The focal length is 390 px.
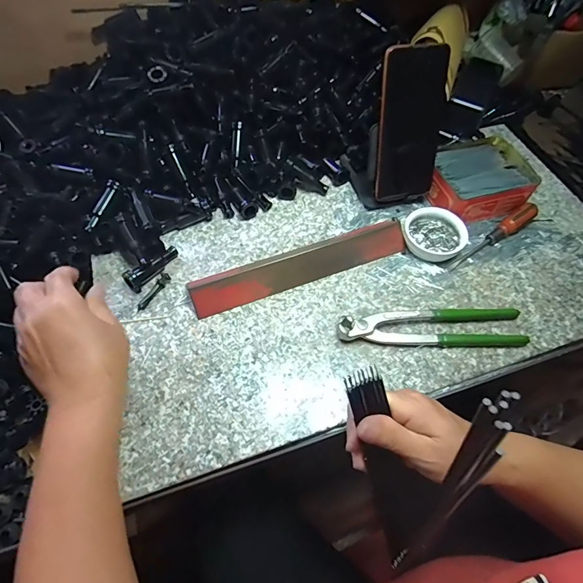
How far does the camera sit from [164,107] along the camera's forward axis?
49.4 cm

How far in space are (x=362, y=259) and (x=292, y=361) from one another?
0.157 metres

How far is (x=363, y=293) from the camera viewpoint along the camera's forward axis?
1.469ft

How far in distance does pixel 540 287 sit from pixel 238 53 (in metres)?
0.491

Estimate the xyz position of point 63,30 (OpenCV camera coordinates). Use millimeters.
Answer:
(-328, -375, 558)

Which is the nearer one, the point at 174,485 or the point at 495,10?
the point at 174,485

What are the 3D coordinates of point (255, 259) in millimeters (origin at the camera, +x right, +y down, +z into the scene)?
(-43, -39, 469)

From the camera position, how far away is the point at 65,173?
1.493 ft

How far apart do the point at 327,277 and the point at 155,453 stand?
10.07 inches

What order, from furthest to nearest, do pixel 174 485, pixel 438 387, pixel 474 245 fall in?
pixel 474 245 → pixel 438 387 → pixel 174 485

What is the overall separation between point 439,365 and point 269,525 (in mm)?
279

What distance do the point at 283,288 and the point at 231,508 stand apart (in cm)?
28.0

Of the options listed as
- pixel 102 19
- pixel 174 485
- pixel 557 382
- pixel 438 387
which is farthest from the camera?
pixel 557 382

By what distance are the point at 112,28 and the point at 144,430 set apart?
0.543m

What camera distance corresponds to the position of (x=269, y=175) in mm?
514

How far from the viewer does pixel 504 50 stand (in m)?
0.656

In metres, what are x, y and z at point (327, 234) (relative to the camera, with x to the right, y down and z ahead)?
(0.046, -0.072, 0.493)

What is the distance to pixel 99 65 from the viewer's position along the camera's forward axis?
22.28 inches

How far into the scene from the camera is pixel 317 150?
1.809 feet

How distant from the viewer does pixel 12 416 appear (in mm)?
373

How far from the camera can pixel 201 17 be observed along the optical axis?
21.64 inches

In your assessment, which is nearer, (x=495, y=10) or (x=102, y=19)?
(x=102, y=19)

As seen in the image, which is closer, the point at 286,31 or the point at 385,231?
the point at 385,231
